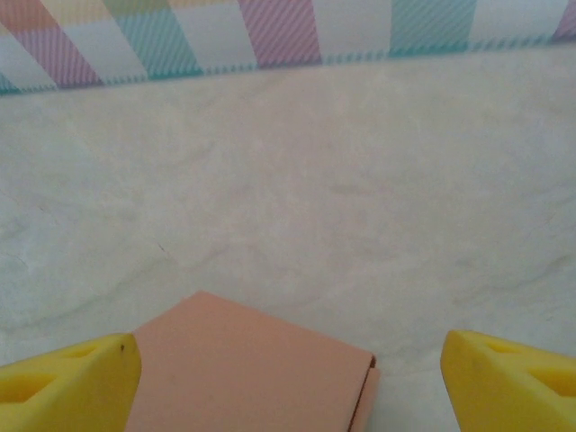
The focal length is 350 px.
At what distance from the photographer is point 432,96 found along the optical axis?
377mm

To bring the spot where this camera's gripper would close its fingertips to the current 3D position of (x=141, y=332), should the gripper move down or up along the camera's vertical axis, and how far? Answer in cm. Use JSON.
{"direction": "down", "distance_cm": 4.4}

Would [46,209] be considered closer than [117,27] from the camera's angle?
Yes

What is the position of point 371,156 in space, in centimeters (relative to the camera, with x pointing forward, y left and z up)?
(35.5, -8.8, 6.1)

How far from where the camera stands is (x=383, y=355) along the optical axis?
262mm

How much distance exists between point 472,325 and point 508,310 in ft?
0.094

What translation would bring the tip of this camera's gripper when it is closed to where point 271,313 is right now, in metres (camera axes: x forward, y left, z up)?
(0.204, 0.012, -0.046)

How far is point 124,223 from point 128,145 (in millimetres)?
120

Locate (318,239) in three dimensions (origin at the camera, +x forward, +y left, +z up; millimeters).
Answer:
(322, -31, -20)

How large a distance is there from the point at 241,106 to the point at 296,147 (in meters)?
0.104

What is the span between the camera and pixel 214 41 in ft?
1.513

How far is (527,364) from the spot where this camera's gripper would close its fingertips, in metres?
0.053

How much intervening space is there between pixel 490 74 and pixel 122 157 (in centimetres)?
43.2

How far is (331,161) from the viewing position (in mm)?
362

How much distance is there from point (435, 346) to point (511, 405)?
212 millimetres

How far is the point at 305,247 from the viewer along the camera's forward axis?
0.321 metres

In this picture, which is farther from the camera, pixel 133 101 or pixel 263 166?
pixel 133 101

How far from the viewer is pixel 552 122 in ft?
1.079

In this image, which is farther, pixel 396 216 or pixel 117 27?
pixel 117 27

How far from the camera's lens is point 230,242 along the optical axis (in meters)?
0.341

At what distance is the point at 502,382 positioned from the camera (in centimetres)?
6.8

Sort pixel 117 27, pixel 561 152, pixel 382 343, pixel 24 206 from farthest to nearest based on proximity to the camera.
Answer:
pixel 117 27 > pixel 24 206 > pixel 561 152 > pixel 382 343

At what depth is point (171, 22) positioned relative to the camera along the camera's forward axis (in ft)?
1.462

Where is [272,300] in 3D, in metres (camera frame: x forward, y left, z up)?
(0.303, 0.010, -0.071)

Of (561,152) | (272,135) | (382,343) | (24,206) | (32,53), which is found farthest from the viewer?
(32,53)

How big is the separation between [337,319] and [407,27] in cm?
33.9

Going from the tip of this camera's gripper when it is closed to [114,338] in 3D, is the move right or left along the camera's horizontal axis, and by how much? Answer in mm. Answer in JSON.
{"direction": "left", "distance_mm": 42}
